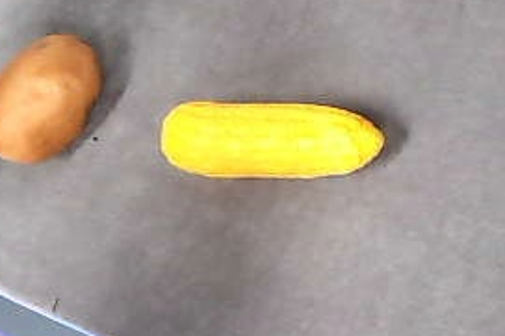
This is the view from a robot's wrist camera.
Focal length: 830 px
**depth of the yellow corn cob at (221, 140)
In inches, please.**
18.1 inches.

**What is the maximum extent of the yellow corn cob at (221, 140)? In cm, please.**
12.8 centimetres.

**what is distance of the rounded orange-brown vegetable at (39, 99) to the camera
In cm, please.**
52.8 centimetres.

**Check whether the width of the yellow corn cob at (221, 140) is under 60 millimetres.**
Yes.

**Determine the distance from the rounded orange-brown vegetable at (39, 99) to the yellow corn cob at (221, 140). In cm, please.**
13.8 centimetres.

